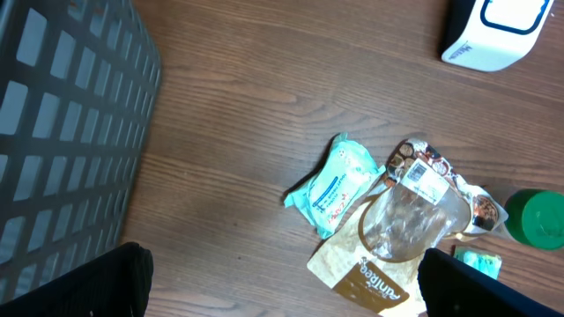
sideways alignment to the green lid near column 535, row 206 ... Right by 28.0 centimeters.
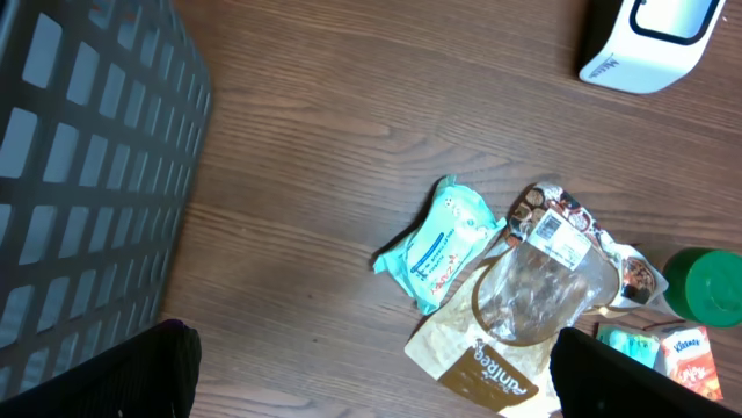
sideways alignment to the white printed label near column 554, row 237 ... Right by 17.2 centimeters.
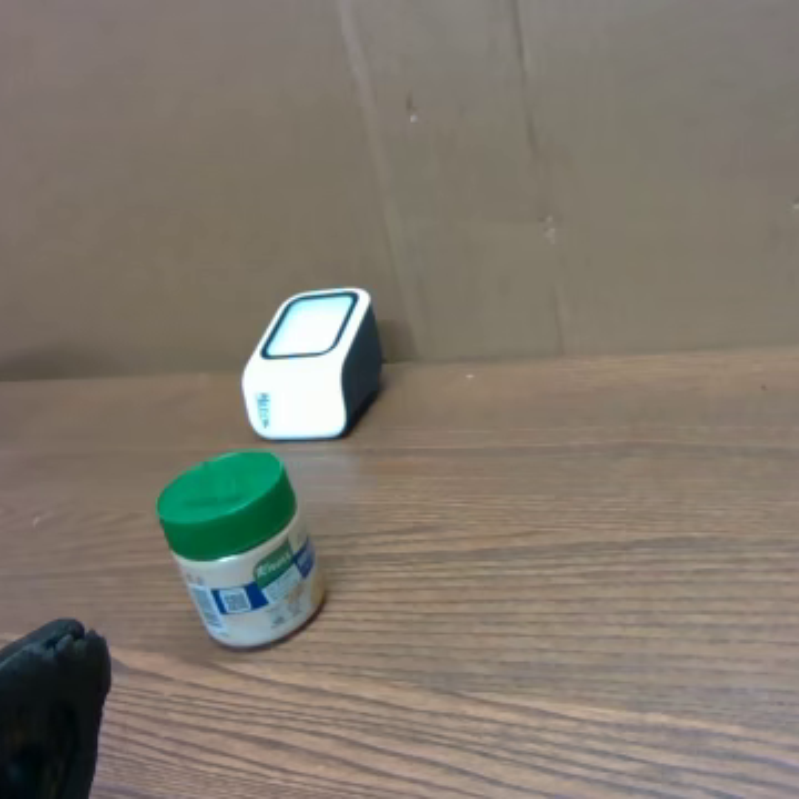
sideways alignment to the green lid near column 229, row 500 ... Left by 12.2 centimeters.
